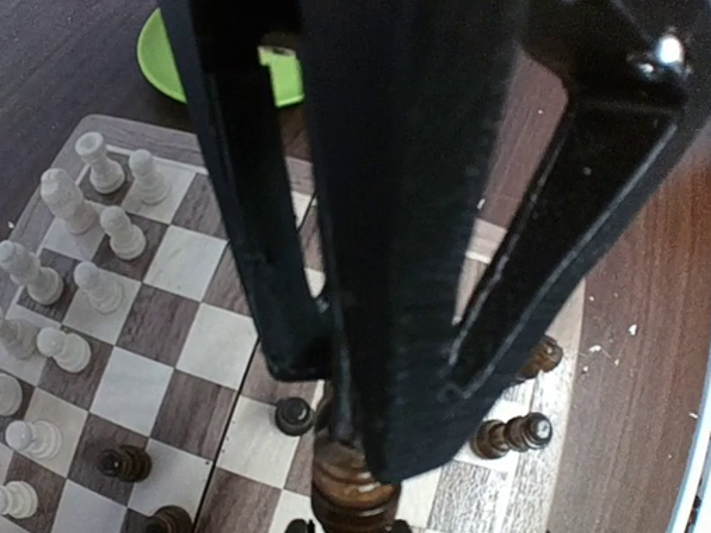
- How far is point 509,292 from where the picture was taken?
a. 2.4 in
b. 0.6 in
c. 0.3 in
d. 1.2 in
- a
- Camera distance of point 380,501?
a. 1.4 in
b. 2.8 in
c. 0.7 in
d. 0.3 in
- b
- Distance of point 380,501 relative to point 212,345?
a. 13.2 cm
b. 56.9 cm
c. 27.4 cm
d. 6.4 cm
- a
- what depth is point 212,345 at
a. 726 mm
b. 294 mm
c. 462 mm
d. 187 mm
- d
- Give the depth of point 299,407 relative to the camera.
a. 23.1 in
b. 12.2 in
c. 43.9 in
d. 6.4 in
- d
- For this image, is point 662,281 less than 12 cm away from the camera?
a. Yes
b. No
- b
